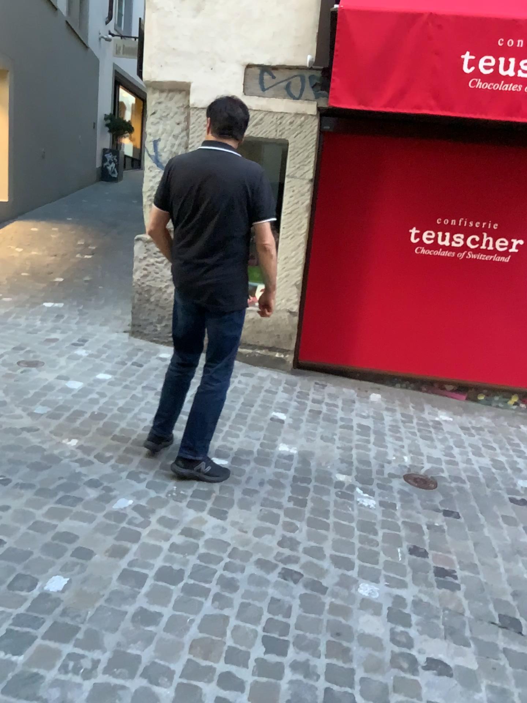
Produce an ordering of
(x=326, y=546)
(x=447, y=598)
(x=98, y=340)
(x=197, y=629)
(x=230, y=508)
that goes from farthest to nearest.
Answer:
(x=98, y=340)
(x=230, y=508)
(x=326, y=546)
(x=447, y=598)
(x=197, y=629)

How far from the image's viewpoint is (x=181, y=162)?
8.30 ft

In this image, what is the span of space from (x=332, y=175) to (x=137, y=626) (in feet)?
11.9

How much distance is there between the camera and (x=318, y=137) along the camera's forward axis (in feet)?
14.4

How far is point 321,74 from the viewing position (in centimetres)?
416

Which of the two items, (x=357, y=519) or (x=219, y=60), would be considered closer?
(x=357, y=519)

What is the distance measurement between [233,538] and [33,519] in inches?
30.6

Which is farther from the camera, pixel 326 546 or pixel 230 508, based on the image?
pixel 230 508

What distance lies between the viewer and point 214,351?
2766mm

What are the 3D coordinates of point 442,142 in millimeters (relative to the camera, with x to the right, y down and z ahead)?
(1326, -1484, 4352)

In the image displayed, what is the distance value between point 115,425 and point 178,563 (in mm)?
1247

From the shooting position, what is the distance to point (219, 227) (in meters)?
2.50

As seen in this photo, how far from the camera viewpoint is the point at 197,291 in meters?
2.63

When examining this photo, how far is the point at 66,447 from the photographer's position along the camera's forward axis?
290 cm

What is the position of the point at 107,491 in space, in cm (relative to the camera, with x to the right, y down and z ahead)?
(-67, 64, 256)

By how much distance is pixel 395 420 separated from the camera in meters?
4.04

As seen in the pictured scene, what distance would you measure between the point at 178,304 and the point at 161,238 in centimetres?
31

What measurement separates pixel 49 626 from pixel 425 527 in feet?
5.56

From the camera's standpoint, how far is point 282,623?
75.2 inches

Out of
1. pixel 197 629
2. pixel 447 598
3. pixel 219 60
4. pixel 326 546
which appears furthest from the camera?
pixel 219 60

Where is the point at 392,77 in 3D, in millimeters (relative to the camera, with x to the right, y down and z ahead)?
(763, -1566, 3457)

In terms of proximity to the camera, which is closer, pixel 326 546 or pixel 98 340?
pixel 326 546

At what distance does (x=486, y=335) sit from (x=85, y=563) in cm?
361
